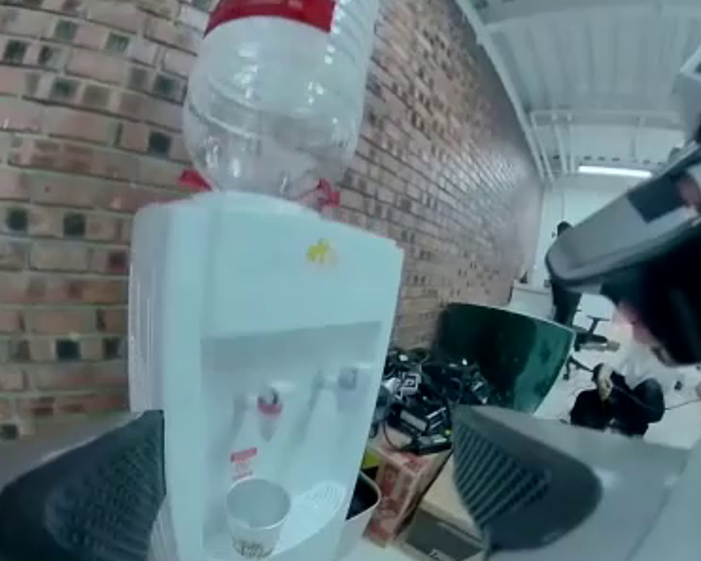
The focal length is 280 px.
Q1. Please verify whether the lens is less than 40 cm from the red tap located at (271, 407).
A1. yes

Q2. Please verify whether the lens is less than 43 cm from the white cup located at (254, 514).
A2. yes

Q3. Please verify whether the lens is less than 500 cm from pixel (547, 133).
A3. yes

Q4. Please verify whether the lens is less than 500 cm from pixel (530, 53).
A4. yes

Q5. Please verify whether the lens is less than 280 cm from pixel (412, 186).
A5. yes

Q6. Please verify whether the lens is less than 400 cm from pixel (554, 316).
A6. yes

